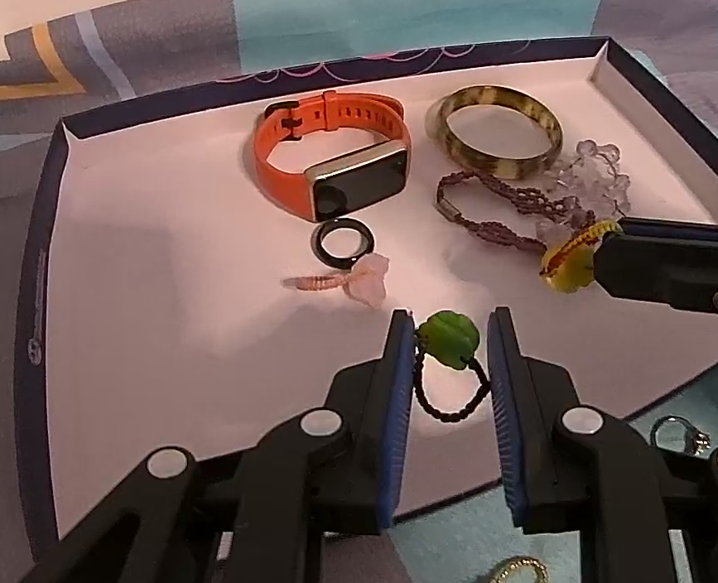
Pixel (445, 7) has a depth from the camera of 272 mm.
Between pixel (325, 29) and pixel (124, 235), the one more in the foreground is pixel (124, 235).
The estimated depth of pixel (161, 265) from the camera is 188 mm.
